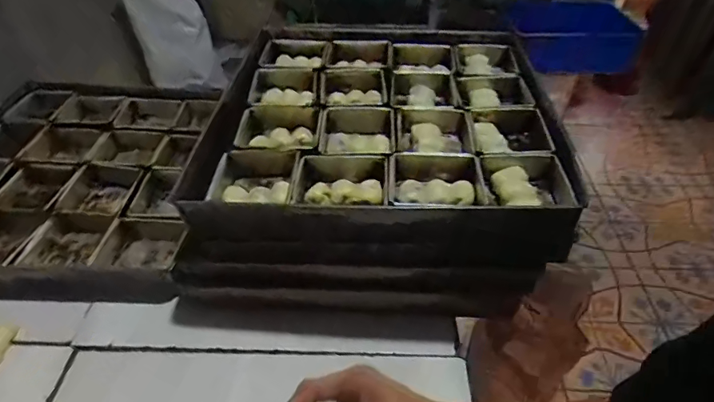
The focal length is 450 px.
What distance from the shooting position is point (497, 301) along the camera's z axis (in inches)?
22.92

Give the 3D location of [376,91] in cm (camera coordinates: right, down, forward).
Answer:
(3.3, -17.7, 74.1)

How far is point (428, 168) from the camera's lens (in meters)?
0.57

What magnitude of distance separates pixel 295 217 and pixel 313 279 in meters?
0.11

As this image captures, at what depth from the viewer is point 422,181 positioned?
574 millimetres

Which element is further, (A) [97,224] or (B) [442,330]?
(A) [97,224]

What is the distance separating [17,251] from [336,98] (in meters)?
0.50

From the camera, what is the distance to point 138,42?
7.650 ft

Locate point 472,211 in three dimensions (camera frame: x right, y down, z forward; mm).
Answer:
(120, 10, 469)

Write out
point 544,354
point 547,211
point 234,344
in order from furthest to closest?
point 544,354 → point 234,344 → point 547,211

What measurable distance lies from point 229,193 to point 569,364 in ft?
3.09

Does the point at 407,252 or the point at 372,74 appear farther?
the point at 372,74

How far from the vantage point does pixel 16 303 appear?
0.62 meters

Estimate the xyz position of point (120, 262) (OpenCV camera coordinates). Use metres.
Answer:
(-0.340, 0.088, 0.660)

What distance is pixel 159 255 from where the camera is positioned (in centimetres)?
69.8

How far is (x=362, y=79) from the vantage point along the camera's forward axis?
749mm

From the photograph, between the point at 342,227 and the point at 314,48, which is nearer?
the point at 342,227

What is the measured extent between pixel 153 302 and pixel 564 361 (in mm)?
928

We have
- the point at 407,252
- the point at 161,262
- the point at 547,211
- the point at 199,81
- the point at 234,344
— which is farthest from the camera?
the point at 199,81

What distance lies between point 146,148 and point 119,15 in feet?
5.64

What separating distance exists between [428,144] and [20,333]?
0.59m

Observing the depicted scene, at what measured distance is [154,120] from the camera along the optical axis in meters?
0.92

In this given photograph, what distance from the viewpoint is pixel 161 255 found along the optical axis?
69.6 cm
